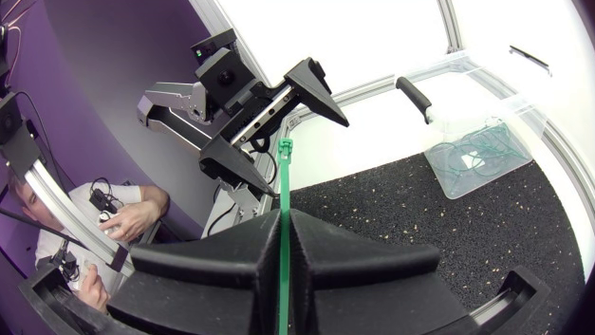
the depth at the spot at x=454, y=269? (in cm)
Estimated at 21.7 cm.

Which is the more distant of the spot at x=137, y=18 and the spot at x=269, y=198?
The spot at x=137, y=18.

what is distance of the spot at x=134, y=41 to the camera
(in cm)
About 98.2 cm from the camera.

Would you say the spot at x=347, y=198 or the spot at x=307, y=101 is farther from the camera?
The spot at x=347, y=198 is further.

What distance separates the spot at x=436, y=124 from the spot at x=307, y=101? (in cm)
roughly 14.8 cm

